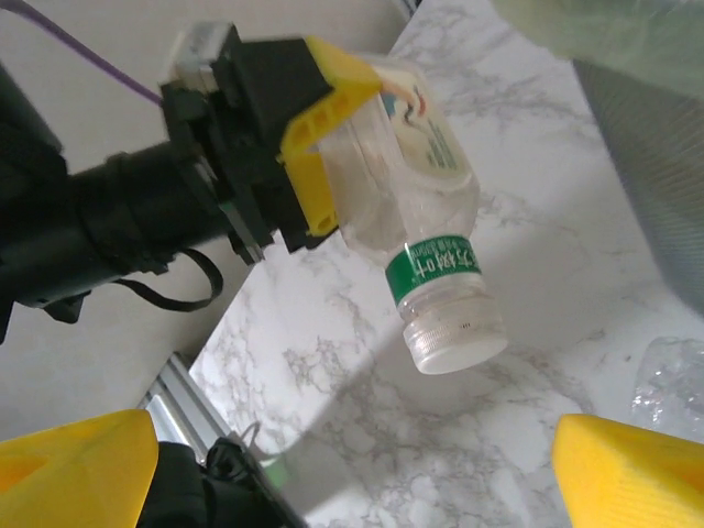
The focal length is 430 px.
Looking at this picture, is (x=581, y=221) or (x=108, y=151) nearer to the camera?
(x=581, y=221)

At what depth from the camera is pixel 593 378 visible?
0.317 meters

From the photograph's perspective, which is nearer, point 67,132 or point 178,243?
point 178,243

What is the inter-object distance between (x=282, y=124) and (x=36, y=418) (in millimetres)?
625

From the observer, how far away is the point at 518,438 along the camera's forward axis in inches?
13.01

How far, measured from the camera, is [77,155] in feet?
1.715

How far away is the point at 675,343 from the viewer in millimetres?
292

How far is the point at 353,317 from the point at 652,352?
28.2 centimetres

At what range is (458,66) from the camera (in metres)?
0.577

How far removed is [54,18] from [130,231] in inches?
17.26

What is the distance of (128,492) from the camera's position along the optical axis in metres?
0.083

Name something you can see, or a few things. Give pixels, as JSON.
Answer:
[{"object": "crumpled clear scrap", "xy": [671, 380]}]

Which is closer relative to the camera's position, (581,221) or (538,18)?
(538,18)

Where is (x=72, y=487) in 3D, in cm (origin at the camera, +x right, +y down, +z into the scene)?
(-4.4, 3.5, 6.8)

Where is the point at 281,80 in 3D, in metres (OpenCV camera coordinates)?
(-0.030, -0.079, 0.182)

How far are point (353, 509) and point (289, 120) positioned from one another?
348mm

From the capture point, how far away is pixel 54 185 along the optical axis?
19.6cm

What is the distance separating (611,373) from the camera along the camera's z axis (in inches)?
12.29
